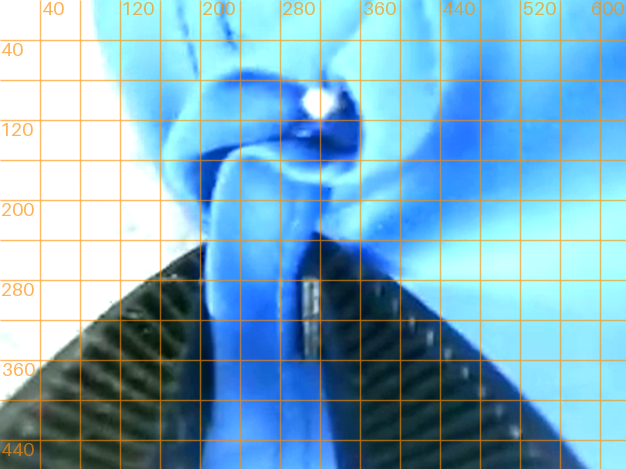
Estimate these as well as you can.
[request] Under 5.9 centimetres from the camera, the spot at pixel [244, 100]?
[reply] no
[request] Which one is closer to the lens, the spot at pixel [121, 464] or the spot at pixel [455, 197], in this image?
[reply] the spot at pixel [121, 464]
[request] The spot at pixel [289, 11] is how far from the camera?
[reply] roughly 10.2 centimetres
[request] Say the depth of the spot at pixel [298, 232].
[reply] roughly 11.8 centimetres
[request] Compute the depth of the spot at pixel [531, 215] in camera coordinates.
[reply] roughly 11.9 centimetres
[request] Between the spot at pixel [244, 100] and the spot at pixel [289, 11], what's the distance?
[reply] roughly 1.3 centimetres
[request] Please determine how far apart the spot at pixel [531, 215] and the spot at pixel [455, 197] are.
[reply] roughly 1.2 centimetres
